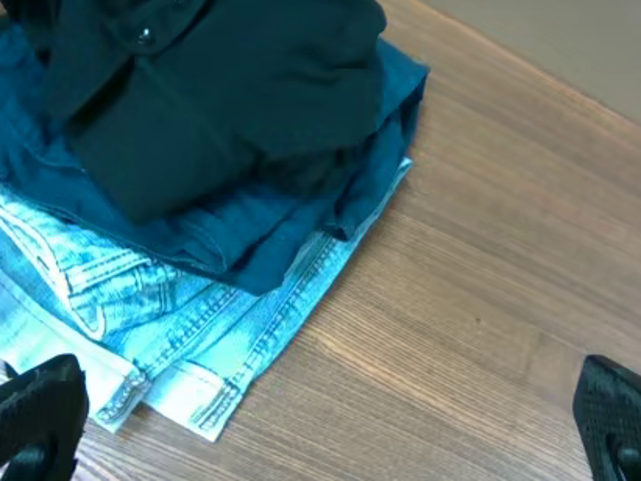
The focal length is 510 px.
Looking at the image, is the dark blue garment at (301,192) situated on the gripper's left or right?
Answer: Left.
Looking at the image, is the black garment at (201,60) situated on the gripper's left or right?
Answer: Left.
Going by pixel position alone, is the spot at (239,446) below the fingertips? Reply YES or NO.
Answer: YES.
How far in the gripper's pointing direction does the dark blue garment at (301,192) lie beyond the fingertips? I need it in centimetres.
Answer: 20.6 centimetres.
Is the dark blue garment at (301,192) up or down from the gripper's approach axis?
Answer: Down.
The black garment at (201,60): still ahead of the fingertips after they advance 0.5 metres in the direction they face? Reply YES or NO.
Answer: NO.
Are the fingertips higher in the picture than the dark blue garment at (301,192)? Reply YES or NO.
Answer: NO.
